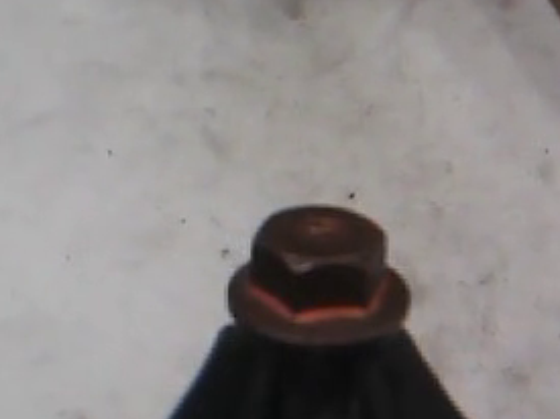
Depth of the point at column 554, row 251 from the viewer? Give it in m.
0.39 m.
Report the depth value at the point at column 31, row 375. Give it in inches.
15 in.
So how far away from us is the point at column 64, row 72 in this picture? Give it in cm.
41 cm.
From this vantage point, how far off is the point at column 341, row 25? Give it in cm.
42 cm.
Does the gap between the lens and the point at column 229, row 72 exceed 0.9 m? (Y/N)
N.
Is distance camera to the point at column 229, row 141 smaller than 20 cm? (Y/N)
N.
